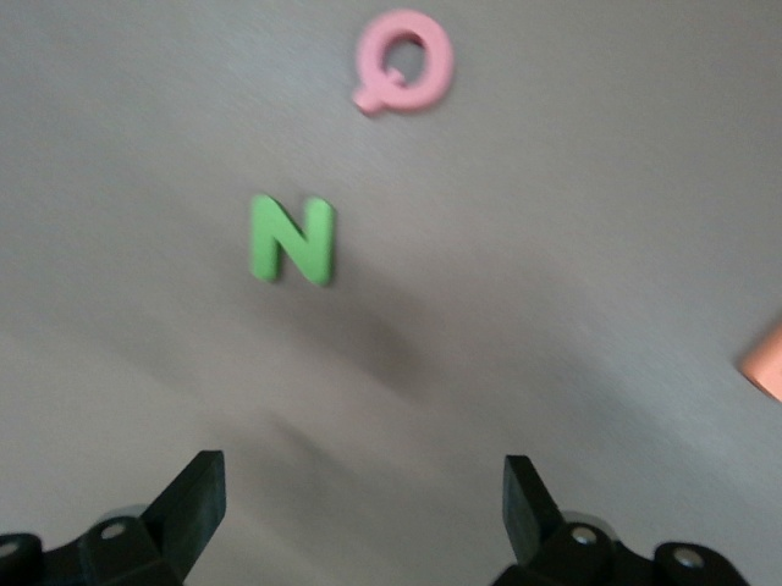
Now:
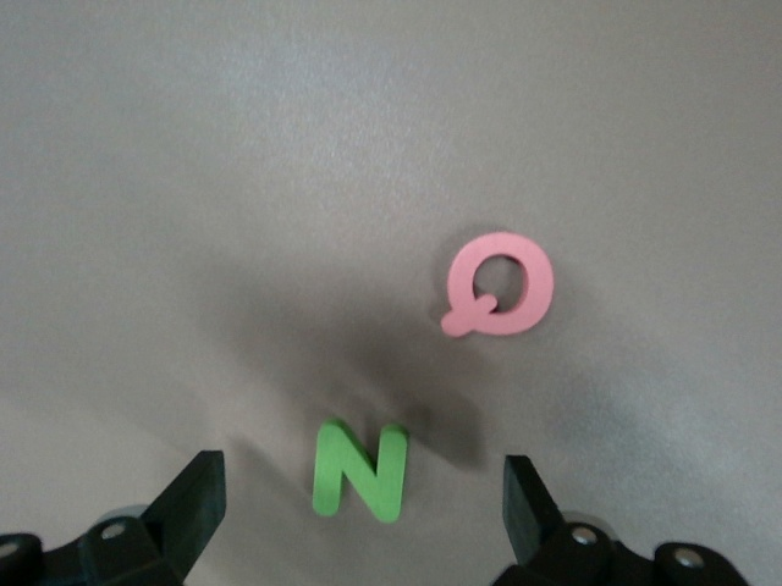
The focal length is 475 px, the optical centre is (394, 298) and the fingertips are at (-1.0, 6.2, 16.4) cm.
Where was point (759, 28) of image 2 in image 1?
out of view
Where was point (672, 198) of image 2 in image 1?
out of view
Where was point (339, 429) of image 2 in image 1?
[270, 200]
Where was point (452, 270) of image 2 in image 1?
[362, 49]
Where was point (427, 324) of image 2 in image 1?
[344, 106]
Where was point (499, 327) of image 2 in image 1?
[408, 101]
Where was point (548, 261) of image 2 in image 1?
[444, 32]
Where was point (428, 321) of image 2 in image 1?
[345, 103]
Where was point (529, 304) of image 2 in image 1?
[433, 75]
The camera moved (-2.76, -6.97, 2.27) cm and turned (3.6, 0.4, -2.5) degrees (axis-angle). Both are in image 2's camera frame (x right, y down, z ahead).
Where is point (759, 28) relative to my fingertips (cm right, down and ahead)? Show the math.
Match in image 1: out of view, so can't triangulate
Depth by eye ≈ 14.5 cm
Right of the camera = (x - centre x) · depth / focal length = (759 - 394) · 14.5 / 475 = 11.1 cm
Down from the camera = (y - centre y) · depth / focal length = (28 - 298) · 14.5 / 475 = -8.2 cm
Offset = (right, down, depth) - fingertips = (11.1, -8.2, 14.5) - (-1.0, 6.2, 16.4) = (12.1, -14.4, -1.9) cm
Between the fingers? no
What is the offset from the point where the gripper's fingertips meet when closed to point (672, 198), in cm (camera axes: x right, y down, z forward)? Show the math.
Match in image 1: out of view, so can't triangulate
Depth by eye ≈ 15.1 cm
Right of the camera = (x - centre x) · depth / focal length = (672 - 394) · 15.1 / 475 = 8.8 cm
Down from the camera = (y - centre y) · depth / focal length = (198 - 298) · 15.1 / 475 = -3.2 cm
Offset = (right, down, depth) - fingertips = (8.8, -3.2, 15.1) - (-1.0, 6.2, 16.4) = (9.8, -9.4, -1.3) cm
Between the fingers? no
